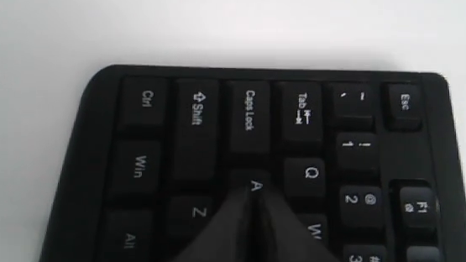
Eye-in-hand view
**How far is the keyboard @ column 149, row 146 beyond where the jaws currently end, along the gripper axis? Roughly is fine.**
About 3 cm.

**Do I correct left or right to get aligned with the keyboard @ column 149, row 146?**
Left.

